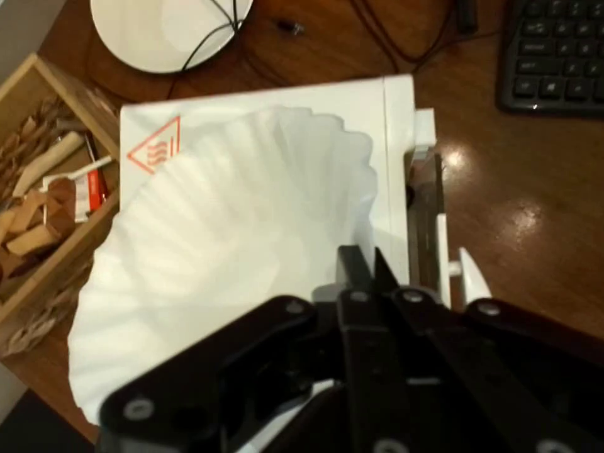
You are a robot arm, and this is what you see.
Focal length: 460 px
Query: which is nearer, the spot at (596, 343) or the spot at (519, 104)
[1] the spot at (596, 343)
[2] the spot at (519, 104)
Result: 1
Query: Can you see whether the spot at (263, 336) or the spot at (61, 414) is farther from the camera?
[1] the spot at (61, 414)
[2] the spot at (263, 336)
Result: 1
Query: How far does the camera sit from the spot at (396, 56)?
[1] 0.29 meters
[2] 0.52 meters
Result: 2
